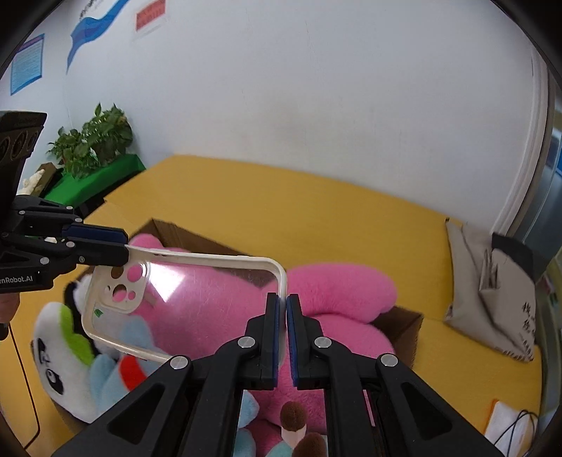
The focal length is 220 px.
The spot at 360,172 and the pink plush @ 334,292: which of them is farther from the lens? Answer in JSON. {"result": "spot at 360,172"}
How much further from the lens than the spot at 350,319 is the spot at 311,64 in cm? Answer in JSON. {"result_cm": 23.9}
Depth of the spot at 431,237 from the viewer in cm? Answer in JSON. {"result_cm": 42.0}
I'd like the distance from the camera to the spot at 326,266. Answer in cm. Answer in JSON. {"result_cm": 21.0}
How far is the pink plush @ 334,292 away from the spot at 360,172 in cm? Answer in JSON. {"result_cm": 47.8}
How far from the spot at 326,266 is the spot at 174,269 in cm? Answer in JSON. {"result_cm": 14.0}
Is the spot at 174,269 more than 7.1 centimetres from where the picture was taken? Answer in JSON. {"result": true}
